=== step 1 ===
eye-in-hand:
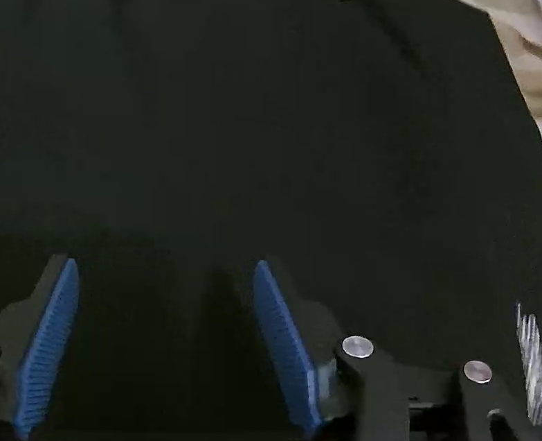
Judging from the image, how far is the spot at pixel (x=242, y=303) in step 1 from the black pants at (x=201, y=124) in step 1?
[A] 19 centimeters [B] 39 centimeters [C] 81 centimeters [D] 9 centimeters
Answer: D
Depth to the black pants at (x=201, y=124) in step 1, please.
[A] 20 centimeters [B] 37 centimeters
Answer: A
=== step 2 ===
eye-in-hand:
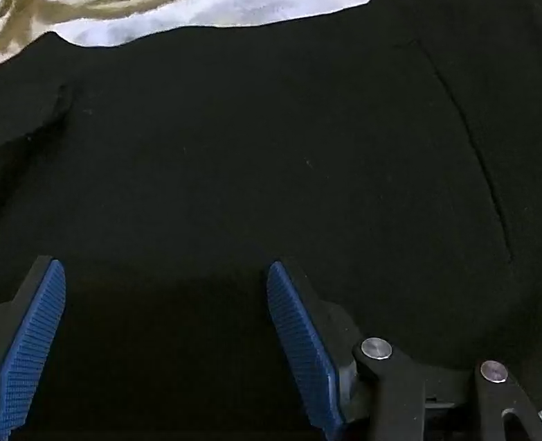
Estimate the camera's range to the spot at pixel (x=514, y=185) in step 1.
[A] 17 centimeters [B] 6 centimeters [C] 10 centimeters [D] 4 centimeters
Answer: A
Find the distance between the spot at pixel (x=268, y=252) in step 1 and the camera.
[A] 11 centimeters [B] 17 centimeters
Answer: B
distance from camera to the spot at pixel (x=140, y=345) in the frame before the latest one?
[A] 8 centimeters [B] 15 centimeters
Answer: B
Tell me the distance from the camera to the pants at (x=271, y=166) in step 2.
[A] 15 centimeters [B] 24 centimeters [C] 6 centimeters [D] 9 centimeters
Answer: A
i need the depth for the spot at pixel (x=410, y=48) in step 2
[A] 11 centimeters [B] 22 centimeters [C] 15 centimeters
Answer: C
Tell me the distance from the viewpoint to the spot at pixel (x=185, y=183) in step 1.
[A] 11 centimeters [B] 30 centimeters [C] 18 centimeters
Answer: C
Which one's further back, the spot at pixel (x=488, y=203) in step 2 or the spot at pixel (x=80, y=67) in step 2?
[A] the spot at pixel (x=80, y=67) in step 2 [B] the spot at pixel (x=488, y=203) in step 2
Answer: A
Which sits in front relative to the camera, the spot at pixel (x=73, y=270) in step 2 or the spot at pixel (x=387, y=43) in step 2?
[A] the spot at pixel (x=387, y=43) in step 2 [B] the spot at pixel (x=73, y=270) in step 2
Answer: B
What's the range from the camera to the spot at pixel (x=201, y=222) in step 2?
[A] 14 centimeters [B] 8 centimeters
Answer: A
